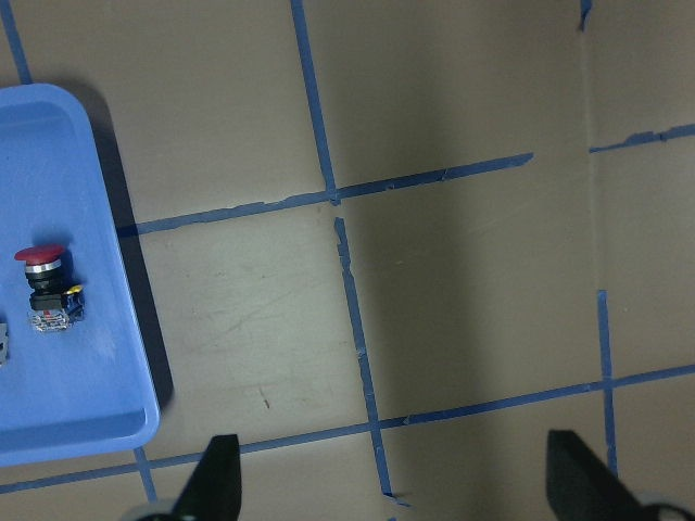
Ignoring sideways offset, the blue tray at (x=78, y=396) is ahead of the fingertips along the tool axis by 13 inches.
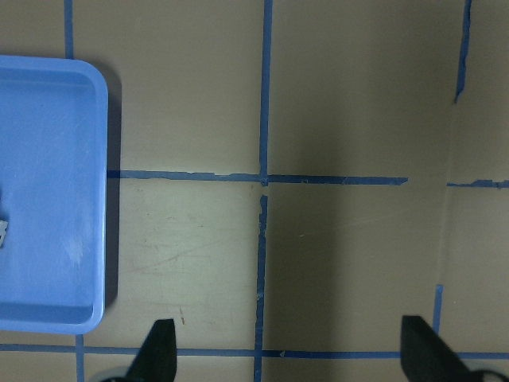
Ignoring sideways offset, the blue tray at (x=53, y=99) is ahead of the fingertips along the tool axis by 12 inches.
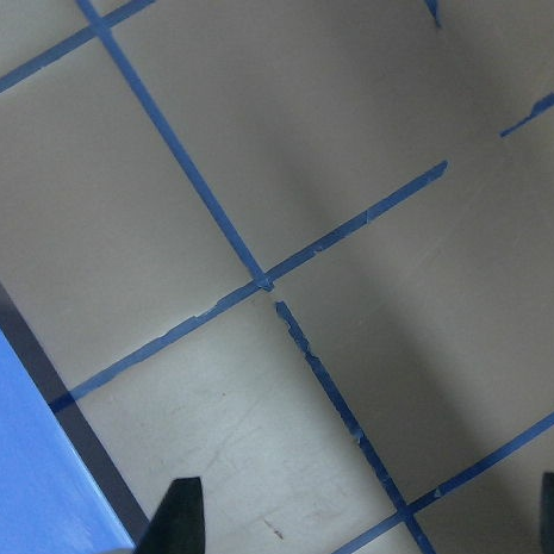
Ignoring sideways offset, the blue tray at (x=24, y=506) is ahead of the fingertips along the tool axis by 11 inches.
